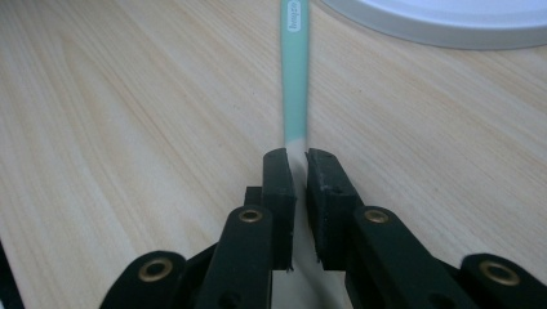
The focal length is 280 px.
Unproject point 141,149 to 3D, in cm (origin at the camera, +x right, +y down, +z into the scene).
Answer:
(-6.1, -0.2, 13.0)

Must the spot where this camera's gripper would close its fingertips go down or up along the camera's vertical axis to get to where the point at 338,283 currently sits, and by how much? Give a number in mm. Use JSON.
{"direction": "down", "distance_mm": 40}

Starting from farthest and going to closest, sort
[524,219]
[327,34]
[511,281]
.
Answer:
[327,34] > [524,219] > [511,281]

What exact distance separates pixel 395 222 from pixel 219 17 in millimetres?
149

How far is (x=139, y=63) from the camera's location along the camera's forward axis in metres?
0.153

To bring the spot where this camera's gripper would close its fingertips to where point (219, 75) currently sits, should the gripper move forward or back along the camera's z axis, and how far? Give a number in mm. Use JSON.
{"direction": "forward", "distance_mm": 33}

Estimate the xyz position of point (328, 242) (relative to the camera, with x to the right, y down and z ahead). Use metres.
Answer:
(0.015, 0.023, 0.074)

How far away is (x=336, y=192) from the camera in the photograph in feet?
0.240

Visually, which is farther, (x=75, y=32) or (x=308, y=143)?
(x=75, y=32)

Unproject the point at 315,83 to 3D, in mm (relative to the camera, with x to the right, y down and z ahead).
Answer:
(21, -35, 138)

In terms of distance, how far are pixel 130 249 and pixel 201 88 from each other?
0.265 ft

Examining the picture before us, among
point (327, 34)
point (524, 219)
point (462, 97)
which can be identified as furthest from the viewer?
point (327, 34)

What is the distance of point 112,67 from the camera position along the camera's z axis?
0.154 m

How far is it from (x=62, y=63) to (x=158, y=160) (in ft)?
0.304

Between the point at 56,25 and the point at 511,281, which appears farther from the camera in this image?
the point at 56,25

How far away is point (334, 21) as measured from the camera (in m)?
0.154

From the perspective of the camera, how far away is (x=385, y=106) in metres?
0.129

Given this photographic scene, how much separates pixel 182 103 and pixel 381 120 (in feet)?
0.312

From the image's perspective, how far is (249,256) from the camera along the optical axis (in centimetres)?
5.7

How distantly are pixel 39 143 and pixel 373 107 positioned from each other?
0.162m

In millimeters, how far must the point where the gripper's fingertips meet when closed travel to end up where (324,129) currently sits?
27

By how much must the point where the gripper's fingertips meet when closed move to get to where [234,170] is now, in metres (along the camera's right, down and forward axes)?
(-0.026, 0.001, 0.010)

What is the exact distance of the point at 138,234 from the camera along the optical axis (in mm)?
114

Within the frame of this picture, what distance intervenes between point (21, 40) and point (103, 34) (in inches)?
2.05

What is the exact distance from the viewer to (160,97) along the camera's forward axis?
14.2 centimetres

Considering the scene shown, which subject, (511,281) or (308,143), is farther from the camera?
(308,143)

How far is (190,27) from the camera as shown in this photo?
0.531 feet
